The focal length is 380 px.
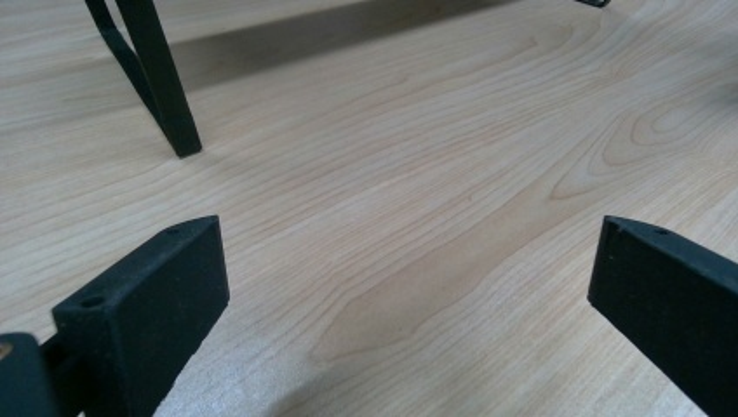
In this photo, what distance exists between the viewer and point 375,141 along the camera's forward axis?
181 mm

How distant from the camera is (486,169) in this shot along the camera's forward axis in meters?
0.169

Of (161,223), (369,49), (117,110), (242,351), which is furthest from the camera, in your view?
(369,49)

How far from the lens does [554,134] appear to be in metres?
0.189

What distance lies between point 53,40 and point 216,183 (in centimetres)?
20.7

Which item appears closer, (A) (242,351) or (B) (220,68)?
(A) (242,351)

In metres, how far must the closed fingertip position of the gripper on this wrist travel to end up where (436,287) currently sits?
0.025

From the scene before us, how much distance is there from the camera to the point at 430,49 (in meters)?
0.260

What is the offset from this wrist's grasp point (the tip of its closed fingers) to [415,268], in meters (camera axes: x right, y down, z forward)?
(0.006, 0.013, 0.016)

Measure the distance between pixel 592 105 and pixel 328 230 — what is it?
0.171 m

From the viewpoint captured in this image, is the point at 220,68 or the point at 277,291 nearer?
the point at 277,291

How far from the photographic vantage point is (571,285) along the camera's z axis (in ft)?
0.413

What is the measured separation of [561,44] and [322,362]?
0.277 meters

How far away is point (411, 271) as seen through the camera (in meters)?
0.129

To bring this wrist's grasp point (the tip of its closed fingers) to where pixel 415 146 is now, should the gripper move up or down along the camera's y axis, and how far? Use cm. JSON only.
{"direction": "up", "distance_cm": 3.7}

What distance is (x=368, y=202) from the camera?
152 mm

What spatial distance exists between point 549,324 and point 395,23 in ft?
0.828

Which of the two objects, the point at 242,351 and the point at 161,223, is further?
the point at 161,223

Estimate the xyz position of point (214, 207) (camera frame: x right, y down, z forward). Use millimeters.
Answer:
(-60, -1, 147)

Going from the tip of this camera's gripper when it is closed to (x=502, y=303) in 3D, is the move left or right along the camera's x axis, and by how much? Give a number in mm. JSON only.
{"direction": "right", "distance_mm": 33}

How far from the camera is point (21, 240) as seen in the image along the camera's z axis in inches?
5.22

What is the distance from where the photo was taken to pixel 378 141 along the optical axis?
18.1 cm

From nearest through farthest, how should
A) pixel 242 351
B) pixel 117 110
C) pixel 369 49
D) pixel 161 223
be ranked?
pixel 242 351 → pixel 161 223 → pixel 117 110 → pixel 369 49

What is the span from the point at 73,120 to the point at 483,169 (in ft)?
0.660

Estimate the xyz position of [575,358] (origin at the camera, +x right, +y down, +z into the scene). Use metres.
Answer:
(0.059, 0.043, 0.108)

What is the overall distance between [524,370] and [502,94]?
161mm

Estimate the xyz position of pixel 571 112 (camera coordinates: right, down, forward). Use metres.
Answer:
(0.110, -0.053, 0.205)
